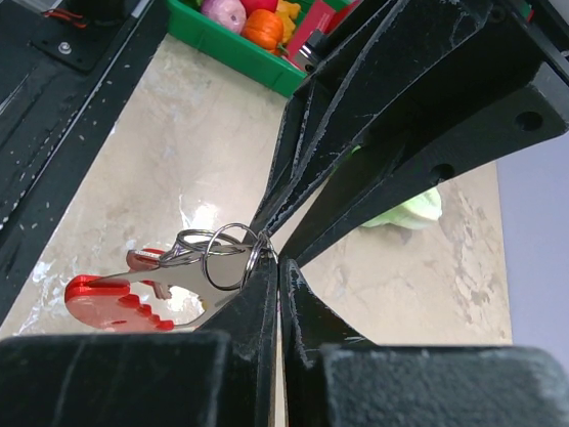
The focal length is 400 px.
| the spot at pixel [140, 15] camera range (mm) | 570 |
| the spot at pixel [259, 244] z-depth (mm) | 148 |
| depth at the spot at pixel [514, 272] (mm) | 738 |
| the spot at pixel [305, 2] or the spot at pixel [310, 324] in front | spot at pixel [310, 324] |
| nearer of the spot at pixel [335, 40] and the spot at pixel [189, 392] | spot at pixel [189, 392] |
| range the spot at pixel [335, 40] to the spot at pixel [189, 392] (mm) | 173 |
